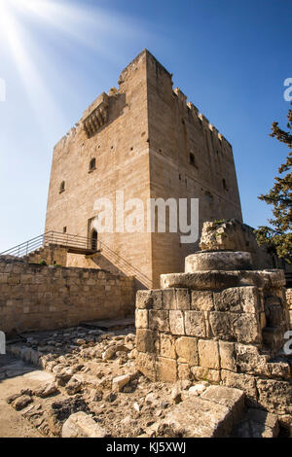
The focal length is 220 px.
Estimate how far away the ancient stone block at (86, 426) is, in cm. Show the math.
Edge pixels: (61, 431), (105, 431)
True size: about 37.4 cm
Size in the image = 105 - 61 = 44 px
Distance from the camera = focal length * true size / size in the image = 220 * 37.4 / 44 = 187.0 cm
